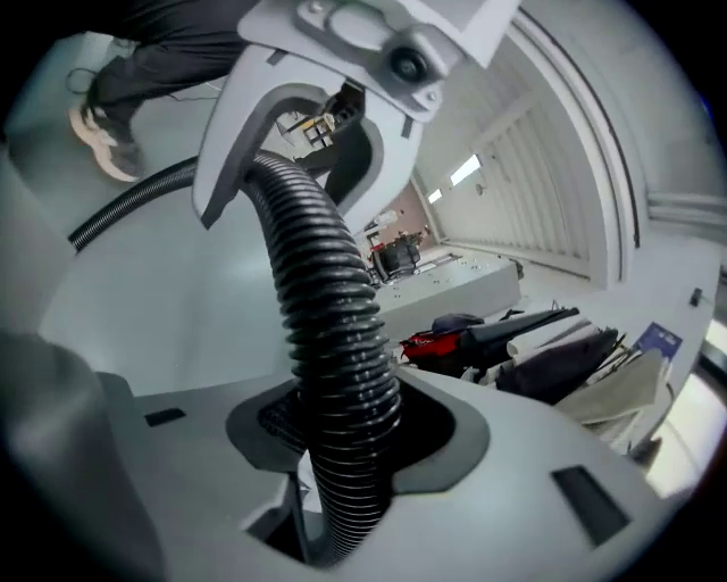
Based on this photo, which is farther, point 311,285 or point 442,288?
point 442,288

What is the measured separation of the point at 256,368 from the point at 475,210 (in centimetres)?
455.8

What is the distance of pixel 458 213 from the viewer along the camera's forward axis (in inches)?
166.24

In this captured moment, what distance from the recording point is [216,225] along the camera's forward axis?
48.0 centimetres

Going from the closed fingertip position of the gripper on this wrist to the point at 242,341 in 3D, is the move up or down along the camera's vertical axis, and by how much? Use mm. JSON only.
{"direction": "down", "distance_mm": 119}

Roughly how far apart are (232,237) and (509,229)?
12.431 feet

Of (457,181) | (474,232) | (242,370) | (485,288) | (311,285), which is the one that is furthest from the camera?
(474,232)

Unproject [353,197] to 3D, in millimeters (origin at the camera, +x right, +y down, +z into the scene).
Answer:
(-3, -53, 97)

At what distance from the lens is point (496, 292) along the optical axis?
1395mm

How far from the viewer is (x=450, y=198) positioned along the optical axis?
424.0cm

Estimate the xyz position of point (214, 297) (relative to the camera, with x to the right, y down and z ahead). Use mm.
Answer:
(-419, 35, 412)

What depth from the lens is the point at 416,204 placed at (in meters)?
4.982

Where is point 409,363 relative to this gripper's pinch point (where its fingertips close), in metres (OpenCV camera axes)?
(0.363, 0.496, 1.015)

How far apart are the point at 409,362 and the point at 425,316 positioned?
0.607m

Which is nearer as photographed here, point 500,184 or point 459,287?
point 459,287

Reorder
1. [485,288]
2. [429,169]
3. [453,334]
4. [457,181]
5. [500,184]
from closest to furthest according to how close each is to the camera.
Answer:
[453,334] → [485,288] → [500,184] → [457,181] → [429,169]

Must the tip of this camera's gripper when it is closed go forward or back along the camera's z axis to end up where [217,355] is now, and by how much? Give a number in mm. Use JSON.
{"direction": "forward", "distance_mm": 258}

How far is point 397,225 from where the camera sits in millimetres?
5218

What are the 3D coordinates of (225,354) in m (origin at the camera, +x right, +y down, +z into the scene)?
(-0.369, 0.191, 0.387)

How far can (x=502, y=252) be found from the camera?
8.578 ft

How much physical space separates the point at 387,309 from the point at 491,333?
1082 millimetres

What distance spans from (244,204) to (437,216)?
548.7 centimetres

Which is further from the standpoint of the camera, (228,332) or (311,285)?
(228,332)

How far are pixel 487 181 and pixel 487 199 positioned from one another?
39.1 cm

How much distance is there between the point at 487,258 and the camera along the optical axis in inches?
66.73

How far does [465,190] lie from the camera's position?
3.293m

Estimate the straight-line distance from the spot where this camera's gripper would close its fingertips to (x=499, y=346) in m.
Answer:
0.872
